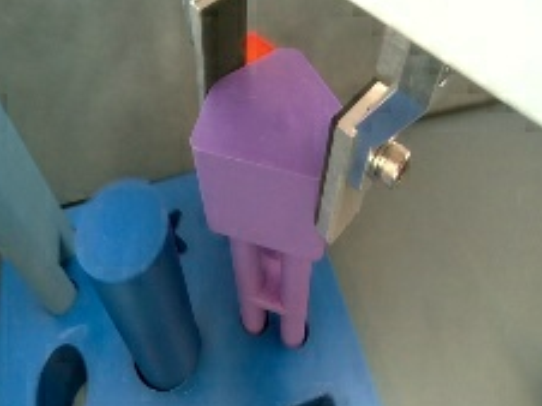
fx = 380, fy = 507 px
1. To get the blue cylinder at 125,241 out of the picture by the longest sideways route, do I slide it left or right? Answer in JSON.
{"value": "right"}
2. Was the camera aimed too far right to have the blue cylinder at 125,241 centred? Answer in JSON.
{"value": "yes"}
